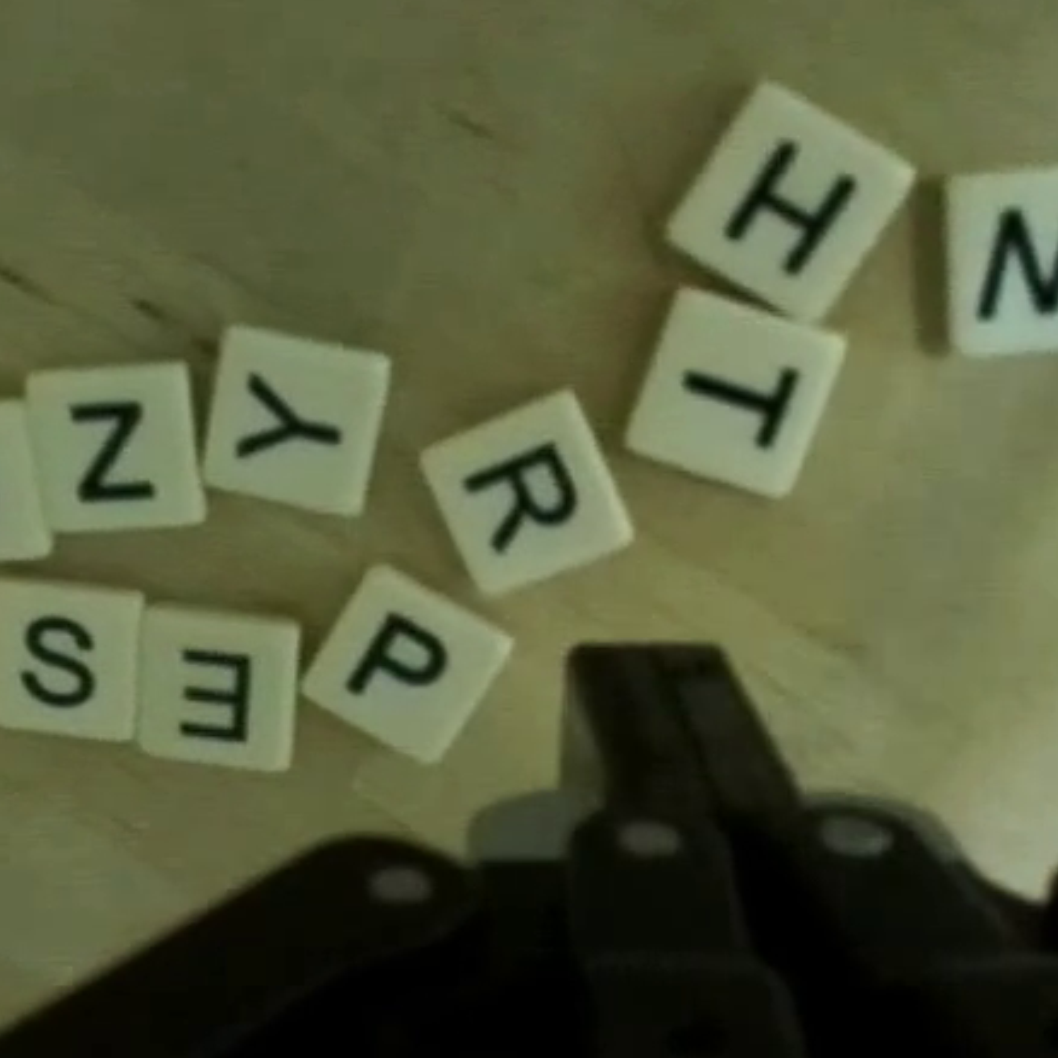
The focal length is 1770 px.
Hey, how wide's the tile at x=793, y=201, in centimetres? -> About 1.9 centimetres across.
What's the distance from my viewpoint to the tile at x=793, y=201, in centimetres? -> 18.3 centimetres from the camera.
